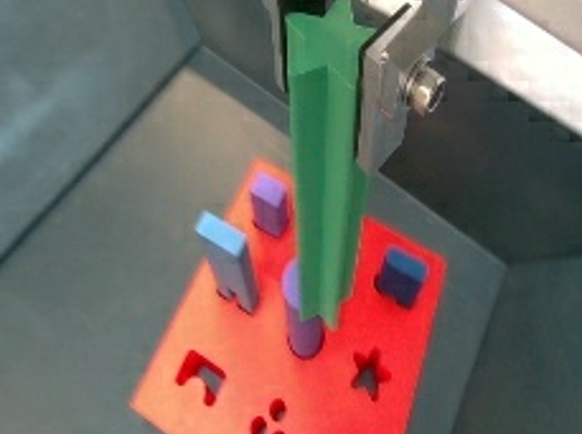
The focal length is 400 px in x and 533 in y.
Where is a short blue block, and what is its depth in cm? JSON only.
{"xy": [402, 275], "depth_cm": 36.3}
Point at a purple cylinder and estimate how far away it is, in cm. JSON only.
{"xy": [306, 336], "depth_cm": 33.4}
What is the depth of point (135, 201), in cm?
49.8
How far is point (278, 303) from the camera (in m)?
0.398
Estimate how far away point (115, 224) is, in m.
0.485
